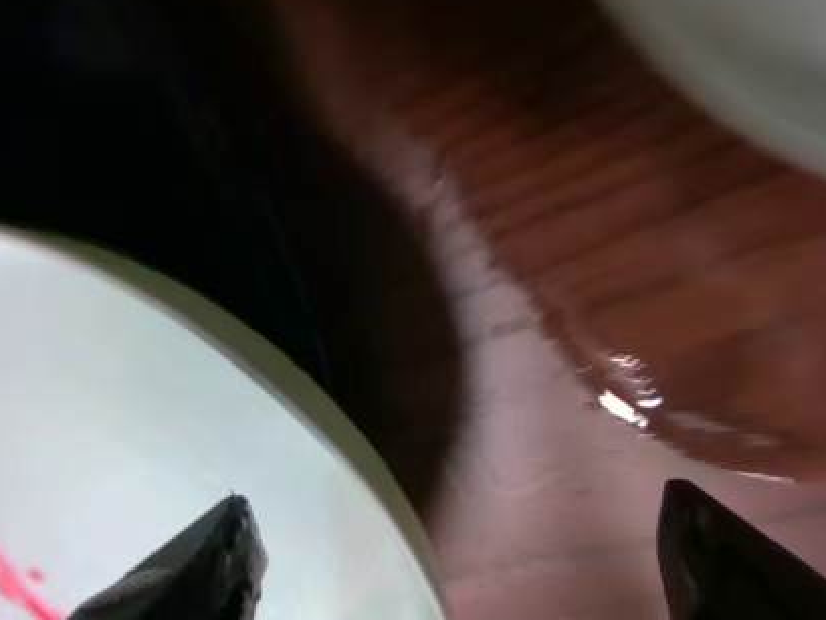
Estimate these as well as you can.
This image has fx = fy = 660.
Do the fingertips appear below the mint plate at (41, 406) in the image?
yes
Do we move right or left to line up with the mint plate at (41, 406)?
left
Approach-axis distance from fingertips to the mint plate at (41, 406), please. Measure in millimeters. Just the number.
56
